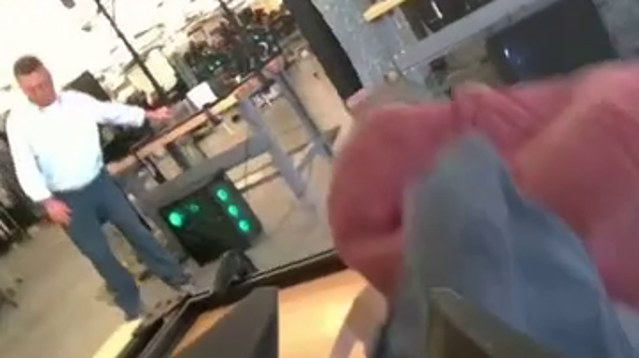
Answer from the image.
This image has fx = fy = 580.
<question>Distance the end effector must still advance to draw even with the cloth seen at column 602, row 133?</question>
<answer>The cloth seen at column 602, row 133 is 4.7 inches ahead.</answer>
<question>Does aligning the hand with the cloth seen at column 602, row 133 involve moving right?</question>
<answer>Yes</answer>
